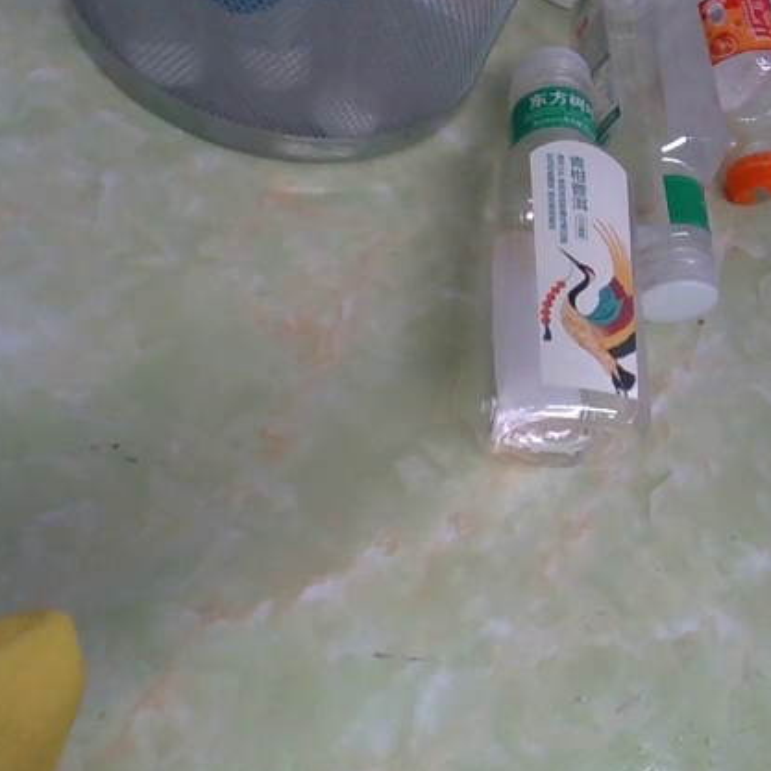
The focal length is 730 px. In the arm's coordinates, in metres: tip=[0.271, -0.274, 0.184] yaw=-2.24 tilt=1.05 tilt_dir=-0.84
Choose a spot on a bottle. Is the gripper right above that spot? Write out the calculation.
Bottle: pixel (555, 368)
Where the gripper would land: (288, 710)
Offset right in the picture ≈ 0.074 m
Offset up in the picture ≈ 0.110 m
Picture right, in the arm's axes = (cos(yaw), sin(yaw)) = (cos(-2.24), sin(-2.24)) = (-0.620, -0.784)
Picture up, in the arm's axes = (-sin(yaw), cos(yaw)) = (0.784, -0.620)
Move = offset right × picture right + offset up × picture up = 0.074 × (-0.620, -0.784) + 0.110 × (0.784, -0.620) = (0.040, -0.126) m
Goal = tip + move = (0.271, -0.274) + (0.040, -0.126) = (0.311, -0.400) m
Distance to move = √(0.040² + (-0.126)²) = 0.132 m
Lined up (within 0.02 m)? 0.132 ≥ 0.02, so no
